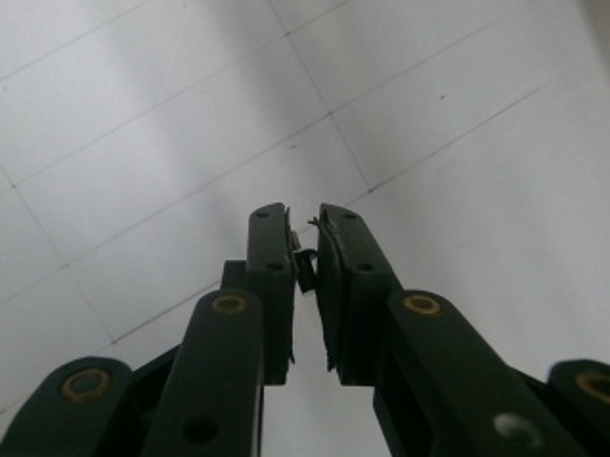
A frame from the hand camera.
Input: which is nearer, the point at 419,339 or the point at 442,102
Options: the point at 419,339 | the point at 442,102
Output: the point at 419,339
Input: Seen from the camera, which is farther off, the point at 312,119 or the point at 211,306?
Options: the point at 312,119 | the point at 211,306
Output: the point at 312,119
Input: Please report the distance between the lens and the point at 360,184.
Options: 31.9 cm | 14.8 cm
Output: 14.8 cm
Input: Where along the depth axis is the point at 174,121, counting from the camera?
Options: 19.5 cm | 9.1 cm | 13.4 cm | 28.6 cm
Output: 13.4 cm
